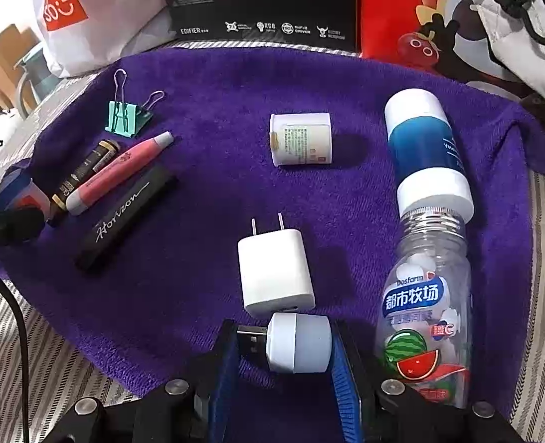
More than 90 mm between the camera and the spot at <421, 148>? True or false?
True.
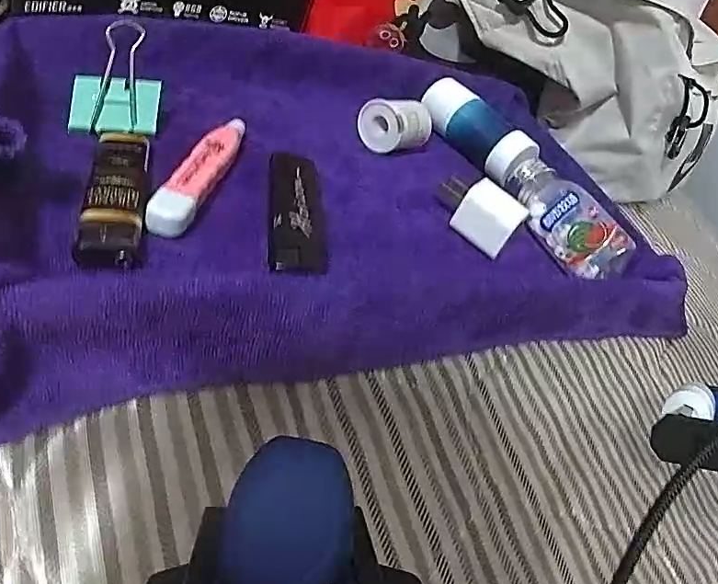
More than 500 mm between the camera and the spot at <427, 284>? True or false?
False.
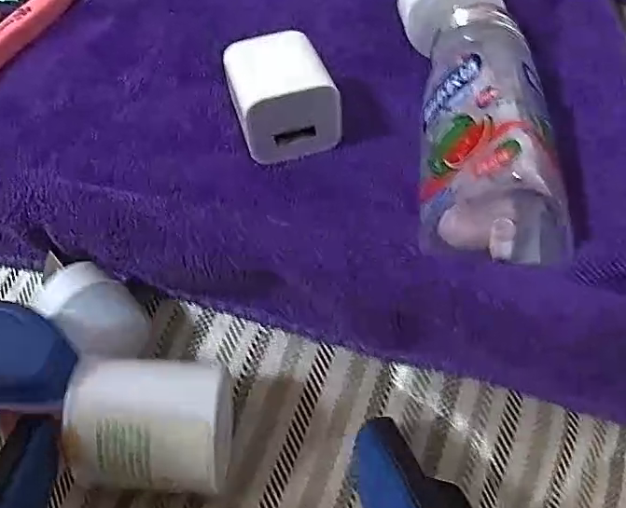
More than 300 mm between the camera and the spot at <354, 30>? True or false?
False.
